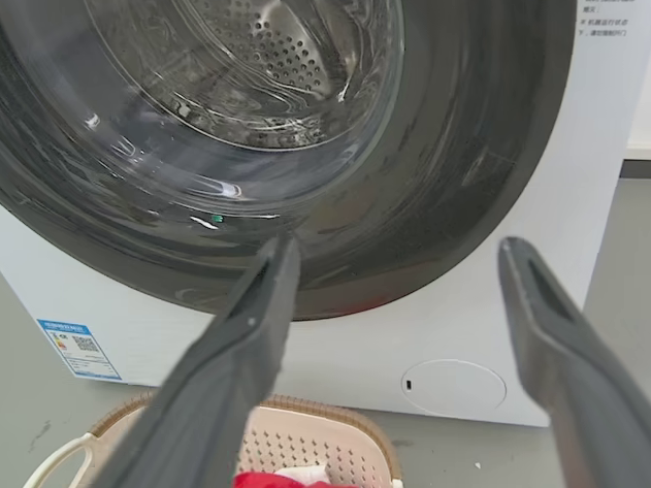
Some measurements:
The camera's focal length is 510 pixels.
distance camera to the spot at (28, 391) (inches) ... 30.1
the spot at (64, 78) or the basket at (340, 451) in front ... spot at (64, 78)
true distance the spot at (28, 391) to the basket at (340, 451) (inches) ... 19.6
